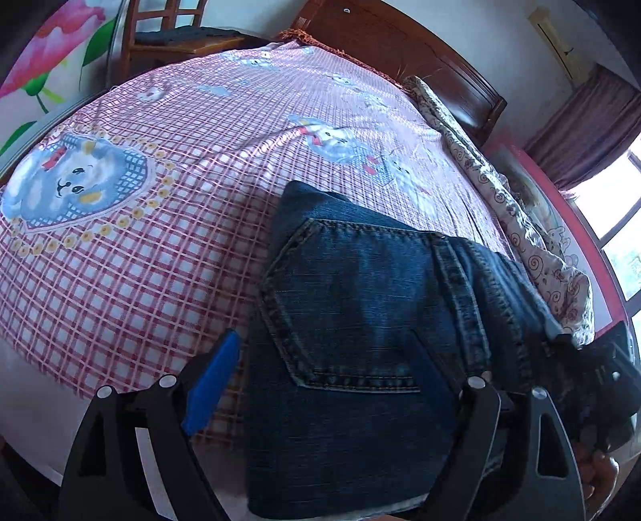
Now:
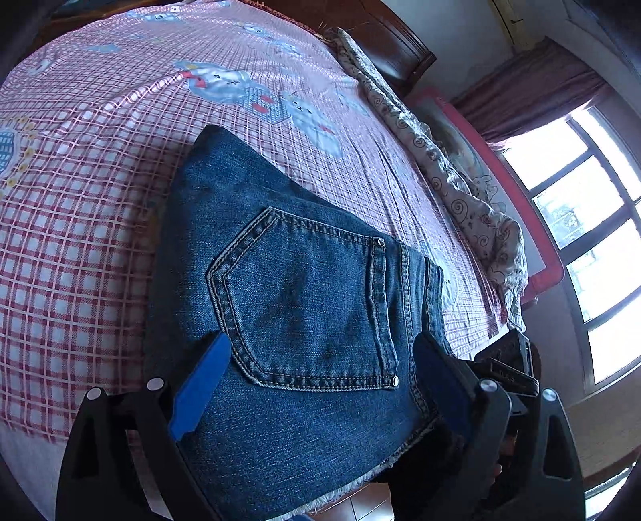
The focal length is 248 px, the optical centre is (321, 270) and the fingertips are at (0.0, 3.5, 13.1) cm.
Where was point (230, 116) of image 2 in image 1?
[349, 177]
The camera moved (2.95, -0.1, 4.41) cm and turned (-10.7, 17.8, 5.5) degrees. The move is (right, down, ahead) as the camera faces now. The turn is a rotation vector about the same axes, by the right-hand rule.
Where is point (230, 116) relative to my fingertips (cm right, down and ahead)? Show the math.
Match in image 1: (349, 177)
Lens distortion: too large to triangulate
Depth by eye ≈ 20.6 cm
Right of the camera ≈ -9.3 cm
Down from the camera ≈ -15.8 cm
From the fingertips = (right, down, depth) − fingertips = (-9.3, -15.8, 20.6) − (0.0, 3.5, 13.1) = (-9.3, -19.3, 7.5) cm
Is that point where the fingertips would close? no
